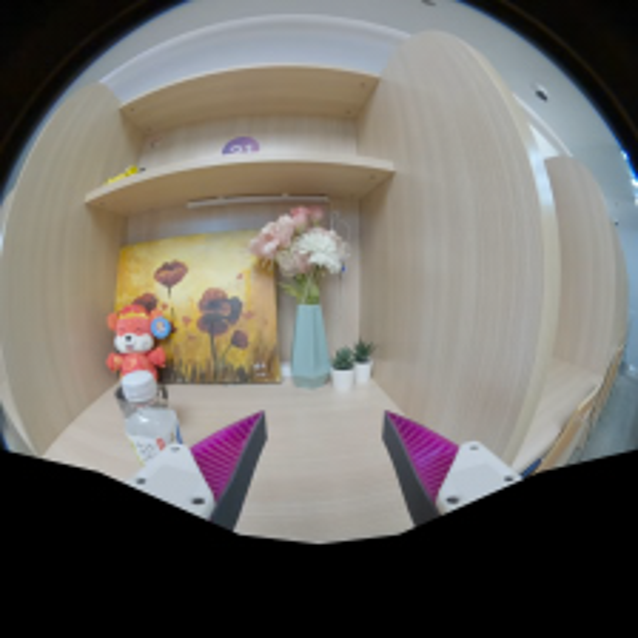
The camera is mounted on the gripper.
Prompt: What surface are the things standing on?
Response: They are standing on a pale wooden desk.

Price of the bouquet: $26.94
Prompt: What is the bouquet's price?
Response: The bouquet's price is $26.94.

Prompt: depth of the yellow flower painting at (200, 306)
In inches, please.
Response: 23.1 inches.

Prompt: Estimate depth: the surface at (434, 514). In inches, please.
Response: 2.2 inches.

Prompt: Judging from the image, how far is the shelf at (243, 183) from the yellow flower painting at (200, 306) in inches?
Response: 12.8 inches.

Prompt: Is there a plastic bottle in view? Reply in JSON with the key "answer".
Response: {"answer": "yes"}

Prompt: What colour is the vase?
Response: The vase is a pale blue-green.

